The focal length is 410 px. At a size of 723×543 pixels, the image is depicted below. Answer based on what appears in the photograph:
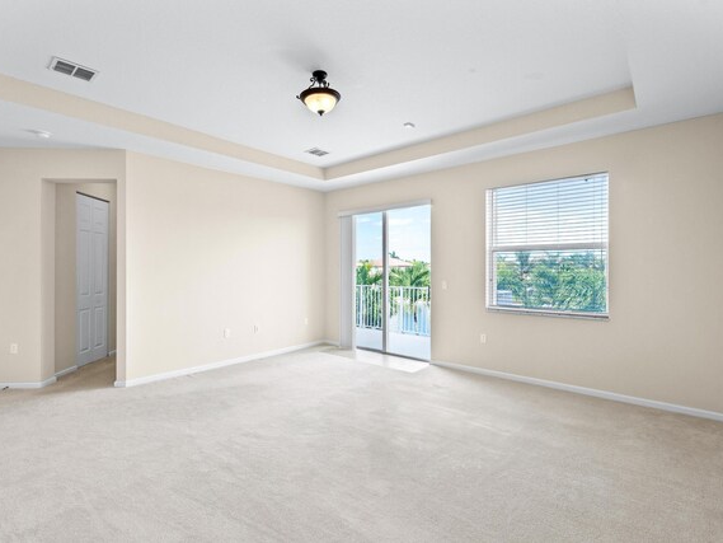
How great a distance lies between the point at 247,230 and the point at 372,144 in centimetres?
214

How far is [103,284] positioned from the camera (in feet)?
19.0

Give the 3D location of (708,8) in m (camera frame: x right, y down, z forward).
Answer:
(1.76, -1.34, 2.13)

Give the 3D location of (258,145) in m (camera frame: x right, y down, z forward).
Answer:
(-1.24, -1.51, 4.85)

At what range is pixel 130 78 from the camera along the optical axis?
3.09m

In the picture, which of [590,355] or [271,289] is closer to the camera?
[590,355]

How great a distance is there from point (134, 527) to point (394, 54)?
10.6 feet

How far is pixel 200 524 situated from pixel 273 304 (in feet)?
13.4

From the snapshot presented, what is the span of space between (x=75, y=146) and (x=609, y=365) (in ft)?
19.5

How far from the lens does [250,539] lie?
1.95 m

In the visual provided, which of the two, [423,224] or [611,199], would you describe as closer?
[611,199]

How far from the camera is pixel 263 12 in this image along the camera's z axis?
232 cm

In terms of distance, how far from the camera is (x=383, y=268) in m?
6.24

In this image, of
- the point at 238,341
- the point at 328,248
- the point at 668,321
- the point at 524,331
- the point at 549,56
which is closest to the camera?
the point at 549,56

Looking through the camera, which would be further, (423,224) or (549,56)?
(423,224)

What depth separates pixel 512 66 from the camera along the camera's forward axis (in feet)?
9.95

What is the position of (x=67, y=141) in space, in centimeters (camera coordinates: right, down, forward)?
(-300, -132, 407)

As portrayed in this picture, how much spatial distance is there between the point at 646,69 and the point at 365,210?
390 centimetres

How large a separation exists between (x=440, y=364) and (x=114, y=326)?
4.86 metres

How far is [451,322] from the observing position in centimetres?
528

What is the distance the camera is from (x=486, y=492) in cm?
239

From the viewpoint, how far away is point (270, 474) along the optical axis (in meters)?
2.56

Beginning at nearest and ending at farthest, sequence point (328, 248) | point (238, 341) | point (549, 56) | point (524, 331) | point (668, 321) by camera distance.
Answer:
point (549, 56)
point (668, 321)
point (524, 331)
point (238, 341)
point (328, 248)
